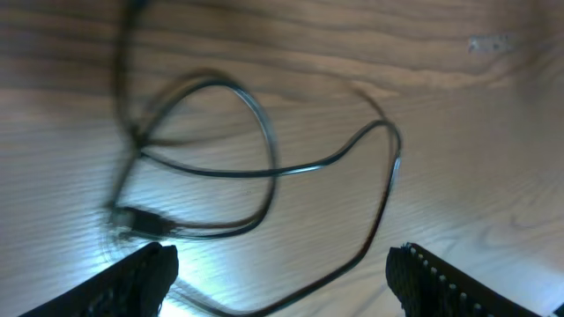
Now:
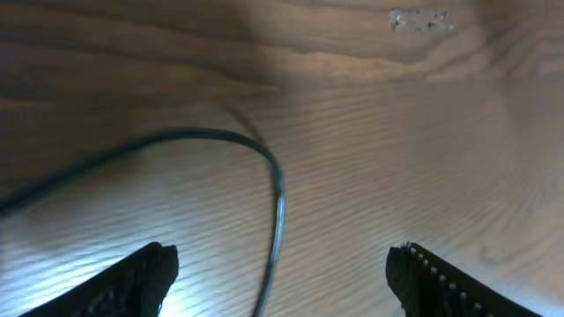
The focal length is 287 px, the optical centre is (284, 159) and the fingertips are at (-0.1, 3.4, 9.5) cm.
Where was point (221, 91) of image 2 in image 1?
[371, 95]
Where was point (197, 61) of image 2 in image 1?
[363, 78]
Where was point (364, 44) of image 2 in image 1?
[451, 63]
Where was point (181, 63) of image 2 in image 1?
[356, 80]
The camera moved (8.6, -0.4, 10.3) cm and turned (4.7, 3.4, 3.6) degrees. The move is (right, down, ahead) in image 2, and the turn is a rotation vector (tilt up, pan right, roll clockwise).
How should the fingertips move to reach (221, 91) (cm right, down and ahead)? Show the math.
Match in image 1: (371, 95)
Lens distortion: small
Corrected for the turn = (371, 95) rotated by (-4.7, -3.4, -3.6) degrees = (348, 115)
Parallax in x = 348 - 221 = 127 px
Pixels from centre = 348 - 284 = 64 px
Depth = (focal length * move right - pixels from centre * move ahead) / parallax = (287 * 8.6 - 64 * 10.3) / 127 = (2468.2 - 659.2) / 127 = 1809 / 127 = 14.2 cm
Right of the camera = (x - centre x) * depth / focal length = (221 - 284) * 14.2 / 287 = -3.1 cm
Down from the camera = (y - centre y) * depth / focal length = (91 - 159) * 14.2 / 287 = -3.4 cm
From the fingertips = (right, down, depth) - fingertips = (-3.1, -3.4, 14.2) - (-0.1, 3.4, 9.5) = (-3.0, -6.8, 4.7) cm
Would the fingertips close on that exact spot? no
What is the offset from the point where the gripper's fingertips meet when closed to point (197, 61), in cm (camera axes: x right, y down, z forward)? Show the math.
Match in image 1: (363, 78)
Lens distortion: small
Corrected for the turn = (363, 78) rotated by (-4.7, -3.4, -3.6) degrees = (339, 100)
Parallax in x = 339 - 197 = 142 px
Pixels from centre = 339 - 284 = 55 px
Depth = (focal length * move right - pixels from centre * move ahead) / parallax = (287 * 8.6 - 55 * 10.3) / 142 = (2468.2 - 566.5) / 142 = 1901.7 / 142 = 13.4 cm
Right of the camera = (x - centre x) * depth / focal length = (197 - 284) * 13.4 / 287 = -4.1 cm
Down from the camera = (y - centre y) * depth / focal length = (61 - 159) * 13.4 / 287 = -4.6 cm
From the fingertips = (right, down, depth) - fingertips = (-4.1, -4.6, 13.4) - (-0.1, 3.4, 9.5) = (-4.0, -8.0, 3.9) cm
Would the fingertips close on that exact spot? no
